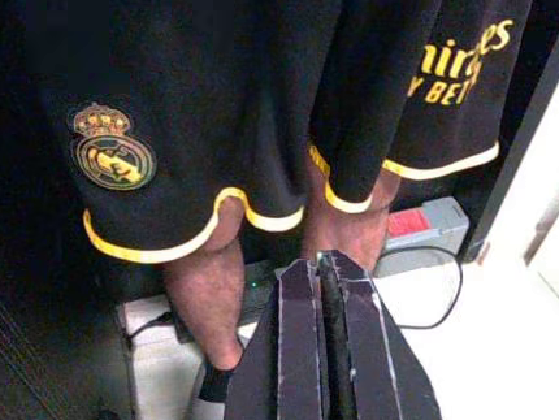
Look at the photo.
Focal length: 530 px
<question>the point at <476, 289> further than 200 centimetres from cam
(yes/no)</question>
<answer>No.</answer>
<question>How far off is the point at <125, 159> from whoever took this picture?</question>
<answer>35 centimetres.</answer>
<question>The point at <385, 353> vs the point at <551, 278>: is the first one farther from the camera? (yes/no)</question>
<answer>No.</answer>
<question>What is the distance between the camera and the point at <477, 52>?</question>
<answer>38 centimetres.</answer>
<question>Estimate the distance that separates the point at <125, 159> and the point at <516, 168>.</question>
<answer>68 centimetres.</answer>
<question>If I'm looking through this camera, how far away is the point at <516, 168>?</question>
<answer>83 centimetres.</answer>
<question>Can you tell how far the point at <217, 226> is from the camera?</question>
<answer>49 centimetres.</answer>
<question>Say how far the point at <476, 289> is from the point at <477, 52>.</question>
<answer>72 centimetres.</answer>
